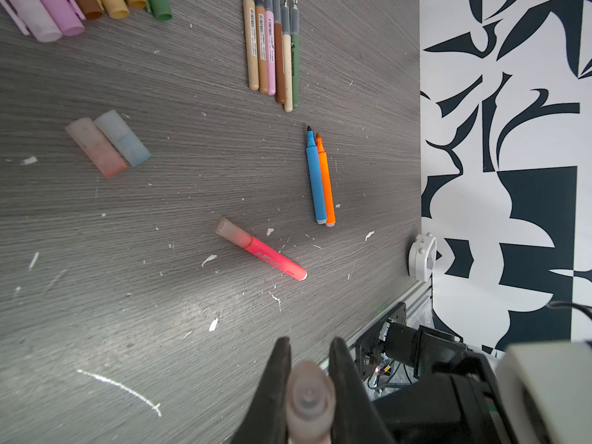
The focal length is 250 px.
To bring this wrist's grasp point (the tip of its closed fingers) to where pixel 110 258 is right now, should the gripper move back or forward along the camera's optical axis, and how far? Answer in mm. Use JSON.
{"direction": "forward", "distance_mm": 96}

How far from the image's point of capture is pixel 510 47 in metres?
0.532

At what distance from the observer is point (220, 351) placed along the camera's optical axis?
25.9 centimetres

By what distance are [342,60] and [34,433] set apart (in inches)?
19.01

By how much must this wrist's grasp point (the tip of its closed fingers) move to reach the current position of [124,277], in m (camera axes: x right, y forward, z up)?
(-0.135, 0.102, 0.008)

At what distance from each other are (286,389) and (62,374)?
0.642ft

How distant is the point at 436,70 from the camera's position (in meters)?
0.643

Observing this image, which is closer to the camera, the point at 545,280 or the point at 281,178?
the point at 281,178

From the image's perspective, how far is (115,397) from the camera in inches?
7.87

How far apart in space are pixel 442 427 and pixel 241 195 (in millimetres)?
228

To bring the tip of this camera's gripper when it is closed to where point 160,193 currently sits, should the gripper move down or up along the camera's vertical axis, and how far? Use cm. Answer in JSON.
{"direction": "up", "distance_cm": 7.0}

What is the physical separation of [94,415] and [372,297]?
406 mm

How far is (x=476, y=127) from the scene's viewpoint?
59.7 cm

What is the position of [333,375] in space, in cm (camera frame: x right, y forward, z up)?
(1.1, 7.3, -4.1)

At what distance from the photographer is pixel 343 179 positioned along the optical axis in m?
0.394

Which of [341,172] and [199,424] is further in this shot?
[341,172]

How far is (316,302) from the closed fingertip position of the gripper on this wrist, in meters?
0.273

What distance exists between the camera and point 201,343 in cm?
24.4

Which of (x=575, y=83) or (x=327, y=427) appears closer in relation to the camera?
(x=327, y=427)

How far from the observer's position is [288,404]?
65mm

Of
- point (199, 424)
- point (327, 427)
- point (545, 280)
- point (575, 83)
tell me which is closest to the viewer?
point (327, 427)

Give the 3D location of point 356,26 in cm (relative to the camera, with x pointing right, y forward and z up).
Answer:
(10.4, 40.5, 31.1)

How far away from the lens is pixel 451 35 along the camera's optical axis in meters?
0.609

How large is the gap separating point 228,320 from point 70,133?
0.192 meters

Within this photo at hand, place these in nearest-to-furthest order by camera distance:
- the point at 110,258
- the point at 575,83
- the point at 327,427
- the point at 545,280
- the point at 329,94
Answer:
the point at 327,427 < the point at 110,258 < the point at 329,94 < the point at 575,83 < the point at 545,280

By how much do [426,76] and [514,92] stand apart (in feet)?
0.702

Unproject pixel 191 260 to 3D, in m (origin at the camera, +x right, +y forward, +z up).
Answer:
(-0.095, 0.233, -0.032)
